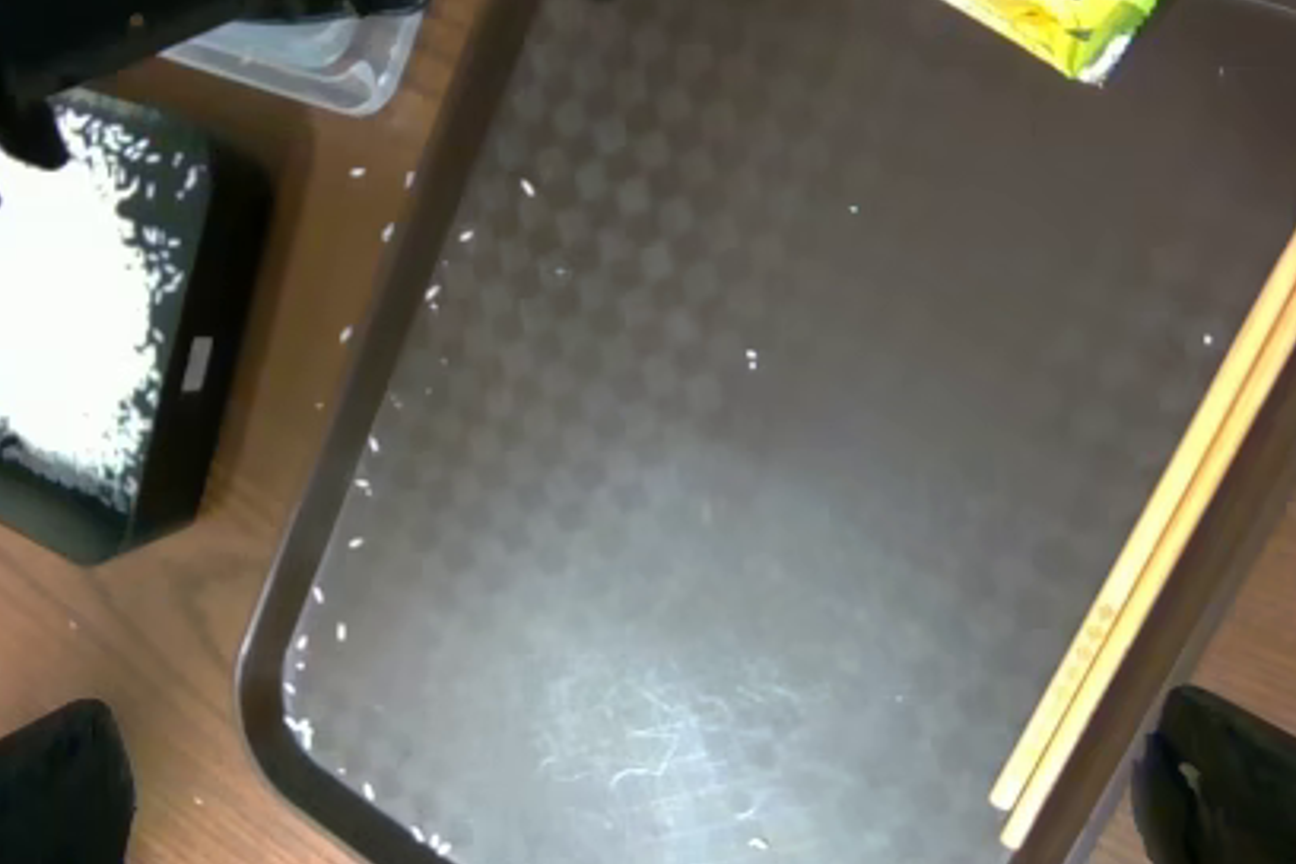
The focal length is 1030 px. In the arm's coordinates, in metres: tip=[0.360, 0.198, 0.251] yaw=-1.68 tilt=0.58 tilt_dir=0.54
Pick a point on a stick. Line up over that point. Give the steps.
Stick: at (1278, 287)
Spot straight below the gripper: (912, 532)
Offset right in the image ≈ 0.103 m
Offset up in the image ≈ 0.075 m
Image right, in the arm's axes = (cos(yaw), sin(yaw)) = (cos(-1.68), sin(-1.68)) = (-0.109, -0.994)
Image up, in the arm's axes = (-sin(yaw), cos(yaw)) = (0.994, -0.109)
Move = offset right · image right + offset up · image up = 0.103 · (-0.109, -0.994) + 0.075 · (0.994, -0.109) = (0.063, -0.111) m
Target = tip + move = (0.360, 0.198) + (0.063, -0.111) = (0.423, 0.087) m
Length of the move = √(0.063² + (-0.111)²) = 0.128 m
Already lined up (within 0.02 m)? 0.128 ≥ 0.02, so no
